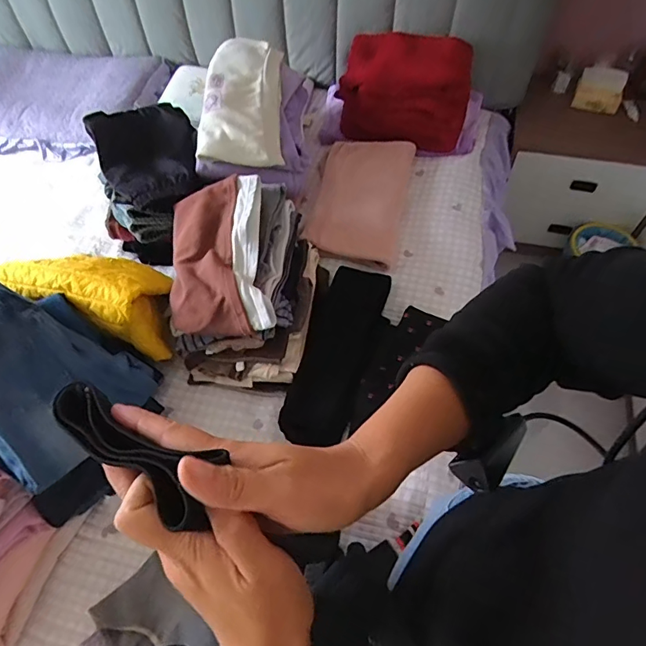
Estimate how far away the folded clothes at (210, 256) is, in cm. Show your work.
Edges: (211, 184), (225, 337)
Actual span ~ 31.3 cm
Span in the image = sqrt((225 - 211)**2 + (337 - 184)**2) = 154 px
Focal length ~ 470 px
Distance from the camera = focal length * actual span / span in the image = 470 * 31.3 / 154 = 95.5 cm
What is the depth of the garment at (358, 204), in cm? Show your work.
Edges: (361, 141), (361, 263)
Actual span ~ 31.0 cm
Span in the image = 263 - 141 = 122 px
Distance from the camera = focal length * actual span / span in the image = 470 * 31.0 / 122 = 119.4 cm
